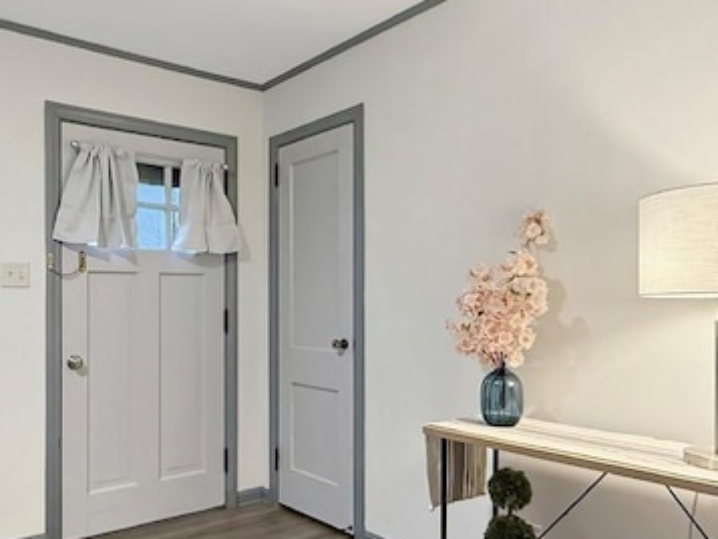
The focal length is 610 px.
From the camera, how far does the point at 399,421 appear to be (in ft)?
9.21

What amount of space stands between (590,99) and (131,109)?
84.5 inches

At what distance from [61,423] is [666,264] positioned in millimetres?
2573

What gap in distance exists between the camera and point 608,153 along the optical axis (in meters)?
2.23

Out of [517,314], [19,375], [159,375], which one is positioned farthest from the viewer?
[159,375]

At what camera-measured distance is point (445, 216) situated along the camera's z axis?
2.69 m

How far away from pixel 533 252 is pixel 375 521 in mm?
1474

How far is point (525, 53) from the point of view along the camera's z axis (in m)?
2.47

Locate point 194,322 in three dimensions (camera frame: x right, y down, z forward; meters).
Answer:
(-0.93, 0.30, 3.32)

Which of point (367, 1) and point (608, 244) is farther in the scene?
point (367, 1)

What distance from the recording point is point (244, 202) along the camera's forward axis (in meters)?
3.54

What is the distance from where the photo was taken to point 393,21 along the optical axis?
2.92m

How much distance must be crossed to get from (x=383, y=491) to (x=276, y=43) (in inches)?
88.3

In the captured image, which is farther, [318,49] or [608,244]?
[318,49]

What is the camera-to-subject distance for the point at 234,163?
3521 millimetres

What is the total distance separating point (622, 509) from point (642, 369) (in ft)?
1.55

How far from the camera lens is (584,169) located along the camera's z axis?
2288 mm

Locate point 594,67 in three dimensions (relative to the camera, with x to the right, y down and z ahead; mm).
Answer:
(778, -681, 2292)

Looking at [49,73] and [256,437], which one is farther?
[256,437]

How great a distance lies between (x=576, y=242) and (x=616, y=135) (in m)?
0.37

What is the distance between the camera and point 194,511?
325 cm

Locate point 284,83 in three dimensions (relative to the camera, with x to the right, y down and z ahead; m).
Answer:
(-0.44, -1.05, 3.54)

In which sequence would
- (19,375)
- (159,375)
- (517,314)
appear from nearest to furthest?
(517,314)
(19,375)
(159,375)
